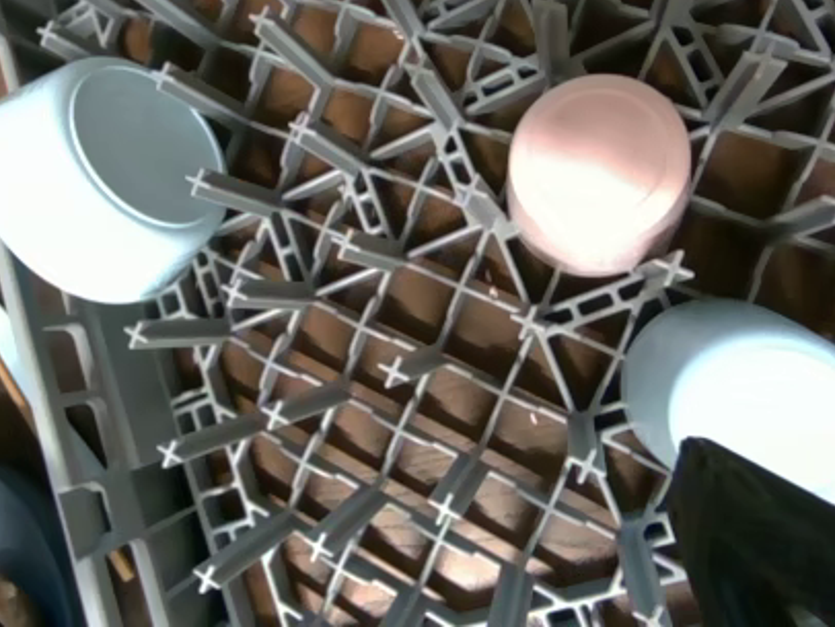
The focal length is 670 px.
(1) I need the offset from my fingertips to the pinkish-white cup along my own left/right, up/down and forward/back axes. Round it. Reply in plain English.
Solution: Looks like 9 centimeters to the right, 1 centimeter up and 14 centimeters forward.
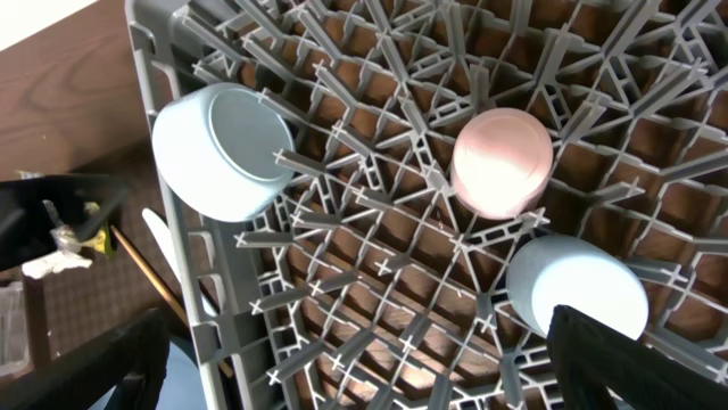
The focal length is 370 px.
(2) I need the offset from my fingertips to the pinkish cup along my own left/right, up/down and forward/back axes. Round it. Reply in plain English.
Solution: Looks like 8 centimeters to the right, 1 centimeter up and 14 centimeters forward.
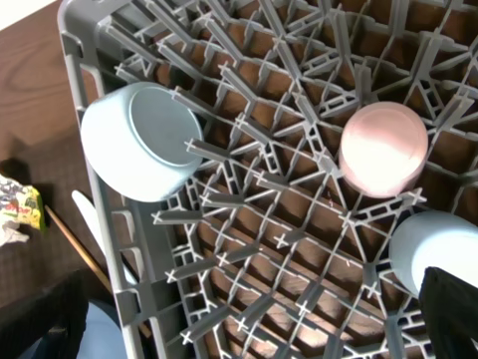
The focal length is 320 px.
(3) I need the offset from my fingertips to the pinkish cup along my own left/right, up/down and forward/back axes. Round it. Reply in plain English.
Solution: Looks like 9 centimeters to the right, 0 centimeters up and 14 centimeters forward.
